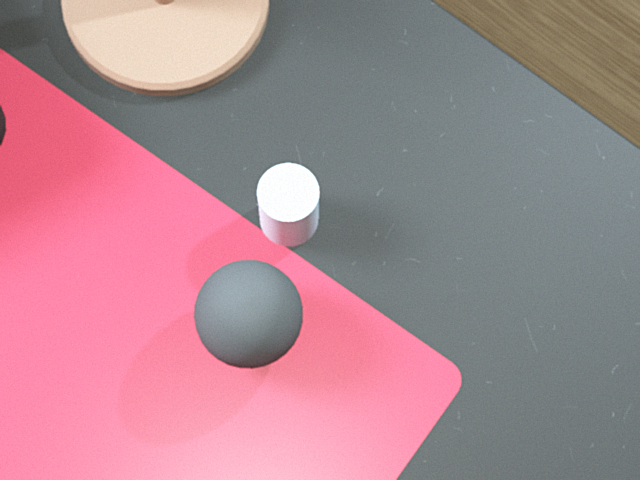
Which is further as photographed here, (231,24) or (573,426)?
(231,24)

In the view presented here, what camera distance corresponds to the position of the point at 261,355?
2.277 ft

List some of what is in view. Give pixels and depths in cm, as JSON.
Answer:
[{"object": "ball", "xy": [248, 314], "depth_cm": 68.4}]

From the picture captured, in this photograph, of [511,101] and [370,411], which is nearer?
[370,411]

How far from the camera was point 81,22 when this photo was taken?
0.78m

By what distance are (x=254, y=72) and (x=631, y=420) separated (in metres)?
0.28

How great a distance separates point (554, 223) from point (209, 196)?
0.19m

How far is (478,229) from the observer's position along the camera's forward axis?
75.9 centimetres

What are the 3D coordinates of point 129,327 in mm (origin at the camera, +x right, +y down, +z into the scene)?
(-102, 47, 739)

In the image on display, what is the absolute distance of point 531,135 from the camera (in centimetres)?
77.6

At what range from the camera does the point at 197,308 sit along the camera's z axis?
70.1 cm

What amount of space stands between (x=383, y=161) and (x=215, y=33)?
120 mm

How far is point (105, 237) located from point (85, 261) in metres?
0.02

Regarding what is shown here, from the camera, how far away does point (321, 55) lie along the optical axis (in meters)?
0.79

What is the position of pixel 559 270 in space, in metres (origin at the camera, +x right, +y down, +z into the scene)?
(0.131, 0.017, 0.752)

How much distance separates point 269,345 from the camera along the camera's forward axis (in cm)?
69.1

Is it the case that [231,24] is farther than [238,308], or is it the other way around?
[231,24]

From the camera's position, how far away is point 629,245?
756 mm
